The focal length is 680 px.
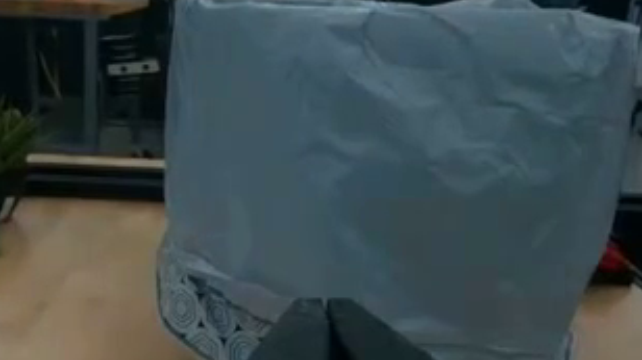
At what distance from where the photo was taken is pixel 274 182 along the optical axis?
0.290 meters

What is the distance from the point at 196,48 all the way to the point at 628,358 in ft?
1.300

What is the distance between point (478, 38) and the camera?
0.928 feet

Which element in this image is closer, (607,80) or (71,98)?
(607,80)

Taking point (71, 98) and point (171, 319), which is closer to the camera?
point (171, 319)

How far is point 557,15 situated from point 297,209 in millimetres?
135

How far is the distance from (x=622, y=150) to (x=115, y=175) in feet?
2.094

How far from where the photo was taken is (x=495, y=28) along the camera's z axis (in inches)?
11.19

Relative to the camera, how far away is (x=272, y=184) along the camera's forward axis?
11.47 inches

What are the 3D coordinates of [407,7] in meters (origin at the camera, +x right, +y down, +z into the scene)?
(0.034, -0.070, 0.281)

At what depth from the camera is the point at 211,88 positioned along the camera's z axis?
30.0 cm

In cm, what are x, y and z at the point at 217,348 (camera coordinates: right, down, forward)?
(-5.1, 8.3, 32.4)

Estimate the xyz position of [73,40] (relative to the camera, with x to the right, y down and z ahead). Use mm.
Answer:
(-1389, -781, 3719)

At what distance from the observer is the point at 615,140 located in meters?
0.309

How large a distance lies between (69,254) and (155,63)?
0.642 ft

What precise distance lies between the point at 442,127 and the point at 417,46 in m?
0.034

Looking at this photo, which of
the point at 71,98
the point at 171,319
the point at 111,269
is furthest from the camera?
the point at 71,98

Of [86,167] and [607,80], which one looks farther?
[86,167]

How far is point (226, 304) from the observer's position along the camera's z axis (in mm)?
319

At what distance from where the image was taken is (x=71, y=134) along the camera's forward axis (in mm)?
3554

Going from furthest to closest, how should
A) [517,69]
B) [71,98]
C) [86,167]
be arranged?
[71,98] > [86,167] > [517,69]

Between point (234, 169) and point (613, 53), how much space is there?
17.1 centimetres

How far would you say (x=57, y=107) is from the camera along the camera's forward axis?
3.725 meters
